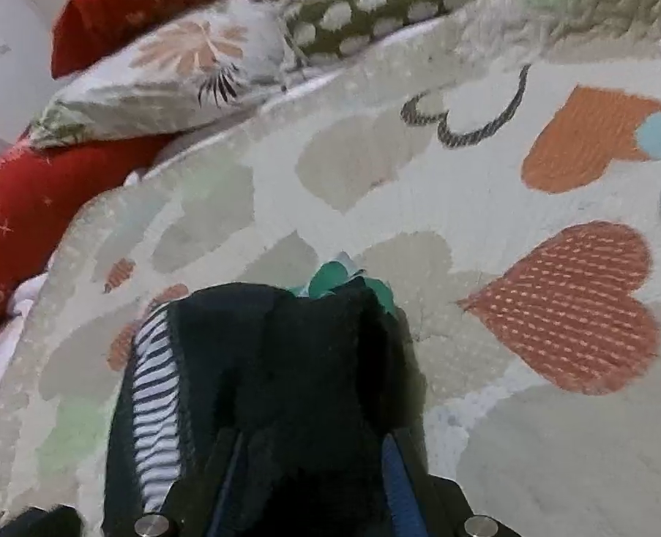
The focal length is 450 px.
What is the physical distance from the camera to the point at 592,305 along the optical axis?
0.176 m

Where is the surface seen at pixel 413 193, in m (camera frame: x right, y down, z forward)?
(0.055, -0.050, 0.291)

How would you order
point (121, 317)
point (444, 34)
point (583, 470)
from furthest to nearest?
point (444, 34) → point (121, 317) → point (583, 470)

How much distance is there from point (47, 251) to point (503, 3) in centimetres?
70.4

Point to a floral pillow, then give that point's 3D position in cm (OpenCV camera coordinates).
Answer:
(167, 68), at (-23.0, -29.7, 57.9)

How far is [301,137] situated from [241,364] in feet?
0.964

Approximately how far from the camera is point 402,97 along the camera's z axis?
0.381 m

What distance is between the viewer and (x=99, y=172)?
63.5 centimetres

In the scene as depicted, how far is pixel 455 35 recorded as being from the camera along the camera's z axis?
40.4 centimetres

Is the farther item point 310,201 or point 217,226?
point 217,226

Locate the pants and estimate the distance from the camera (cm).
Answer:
(292, 375), 15.3 cm

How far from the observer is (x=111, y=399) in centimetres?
30.2

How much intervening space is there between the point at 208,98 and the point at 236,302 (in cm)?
48.9

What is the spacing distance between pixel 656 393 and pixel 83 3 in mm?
824

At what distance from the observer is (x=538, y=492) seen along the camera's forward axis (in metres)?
0.138

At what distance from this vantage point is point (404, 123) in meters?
0.350

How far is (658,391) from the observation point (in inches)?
5.38

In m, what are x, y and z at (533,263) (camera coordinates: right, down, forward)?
(0.100, -0.004, 0.207)

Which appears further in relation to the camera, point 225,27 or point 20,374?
point 225,27
